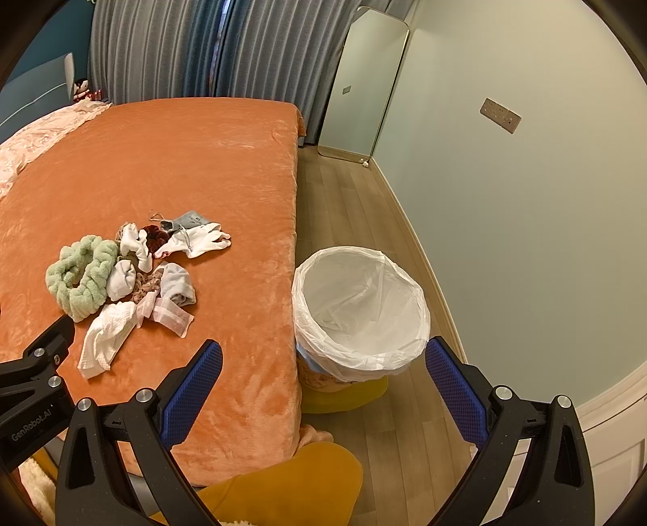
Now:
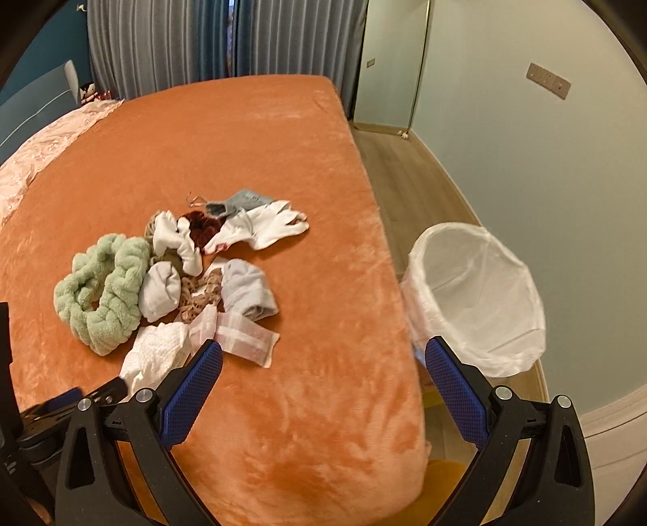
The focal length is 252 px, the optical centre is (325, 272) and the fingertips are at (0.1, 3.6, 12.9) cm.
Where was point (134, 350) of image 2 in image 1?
[99, 316]
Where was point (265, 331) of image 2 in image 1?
[184, 312]
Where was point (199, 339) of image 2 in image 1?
[141, 312]
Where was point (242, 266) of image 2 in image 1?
[175, 267]
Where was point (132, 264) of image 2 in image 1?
[105, 259]
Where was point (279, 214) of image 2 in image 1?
[209, 233]
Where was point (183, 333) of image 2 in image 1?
[133, 309]
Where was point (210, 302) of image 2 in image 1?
[152, 290]
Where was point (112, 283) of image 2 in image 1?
[90, 270]
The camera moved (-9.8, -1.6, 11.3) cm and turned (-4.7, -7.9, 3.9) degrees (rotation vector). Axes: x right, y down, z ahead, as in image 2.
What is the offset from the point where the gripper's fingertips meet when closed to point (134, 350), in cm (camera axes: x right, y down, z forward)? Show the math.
In image 1: (99, 316)
Lens distortion: too large to triangulate
Depth ≈ 20.0 cm
Right of the camera ≈ -20.3 cm
Down from the camera ≈ 8.3 cm
From the fingertips = (right, down, depth) - fingertips = (-20.3, 8.3, 20.0) - (0.1, 3.6, 12.9) = (-20.4, 4.7, 7.1) cm
Between the fingers? no
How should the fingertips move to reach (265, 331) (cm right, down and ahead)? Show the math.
In image 1: (184, 312)
Lens distortion: too large to triangulate
Depth ≈ 24.9 cm
Right of the camera ≈ -6.1 cm
Down from the camera ≈ 6.1 cm
From the fingertips = (right, down, depth) - fingertips = (-6.1, 6.1, 24.9) - (0.1, 3.6, 12.9) = (-6.2, 2.5, 12.0) cm
Between the fingers? no
